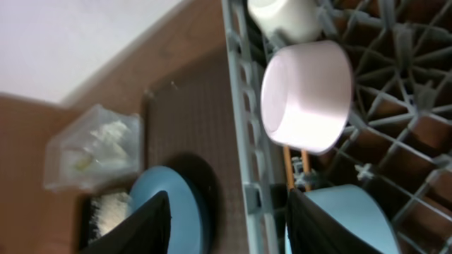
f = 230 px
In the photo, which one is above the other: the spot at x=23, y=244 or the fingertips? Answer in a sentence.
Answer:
The fingertips appear above the spot at x=23, y=244 in the photo.
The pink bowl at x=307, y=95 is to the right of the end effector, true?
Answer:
yes
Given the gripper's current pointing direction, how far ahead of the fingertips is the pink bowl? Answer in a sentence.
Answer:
Looking down the gripper's axis, the fingertips are behind the pink bowl by 11.5 centimetres.
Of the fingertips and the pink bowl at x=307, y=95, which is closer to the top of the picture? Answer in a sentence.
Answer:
The pink bowl at x=307, y=95 is nearer the top of the picture than the fingertips.
